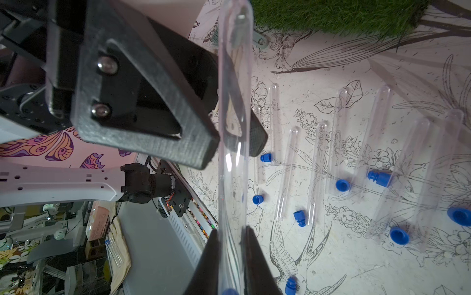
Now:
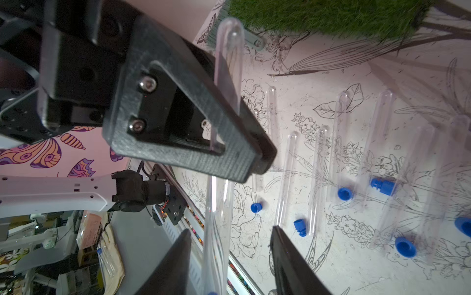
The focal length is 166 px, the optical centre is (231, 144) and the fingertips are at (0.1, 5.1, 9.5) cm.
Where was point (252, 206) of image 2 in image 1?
[254, 198]
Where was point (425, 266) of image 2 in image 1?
[419, 254]
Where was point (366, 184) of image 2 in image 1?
[364, 176]
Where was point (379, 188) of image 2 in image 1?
[375, 180]
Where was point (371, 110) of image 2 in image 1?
[370, 106]
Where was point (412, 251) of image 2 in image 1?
[405, 240]
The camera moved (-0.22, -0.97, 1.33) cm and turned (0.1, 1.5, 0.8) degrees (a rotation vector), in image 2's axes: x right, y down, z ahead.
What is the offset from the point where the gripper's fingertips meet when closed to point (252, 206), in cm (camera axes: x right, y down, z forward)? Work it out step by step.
In image 1: (254, 198)
Lens distortion: small
With the camera's turn undone = (254, 198) rotated by (-0.1, -1.5, -0.8) degrees = (250, 198)
Shift in y = 198 − 206 = -8 px, too small to triangulate
Depth by eye ≈ 29.9 cm
Right of the camera ≈ 3.9 cm
Down from the camera ≈ 10.5 cm
Offset = (right, down, depth) − fingertips = (3.9, 10.5, 29.9) − (0.1, 5.1, 9.5) = (3.8, 5.4, 20.4) cm
Would closing now pinch that exact spot? no
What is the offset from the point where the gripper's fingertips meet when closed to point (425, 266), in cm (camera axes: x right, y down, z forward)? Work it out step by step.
In image 1: (419, 254)
Lens distortion: small
With the camera's turn undone = (419, 254) rotated by (-0.1, -1.5, -0.8) degrees = (411, 249)
Shift in y = 249 − 266 = -17 px
Pixels from centre = 249 − 144 = 105 px
Depth = (focal length × move down − pixels from centre × move ahead) / shift = (166 × (-0.97) − 105 × 1.33) / (-17) = (-161.02 − 139.65) / (-17) = -300.67 / (-17) = 17.7 cm
Right of the camera ≈ 20.8 cm
Down from the camera ≈ 12.2 cm
Offset = (right, down, depth) − fingertips = (20.8, 12.2, 17.7) − (0.1, 5.1, 9.5) = (20.7, 7.1, 8.2) cm
Would closing now pinch that exact spot? no
